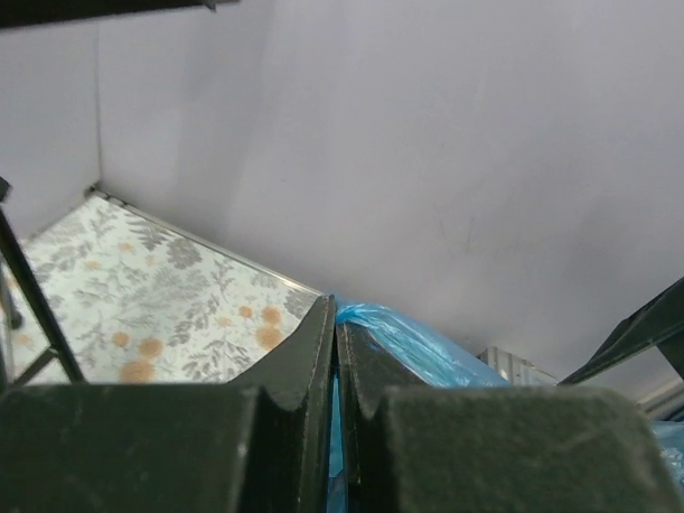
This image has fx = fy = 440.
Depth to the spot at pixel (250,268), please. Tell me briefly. Close to 0.722 m.
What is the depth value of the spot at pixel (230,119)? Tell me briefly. It's roughly 0.620 m from the lens.
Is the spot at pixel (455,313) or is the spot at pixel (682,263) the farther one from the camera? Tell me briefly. The spot at pixel (455,313) is further.
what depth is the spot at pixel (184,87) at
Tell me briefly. About 0.607 m from the camera.
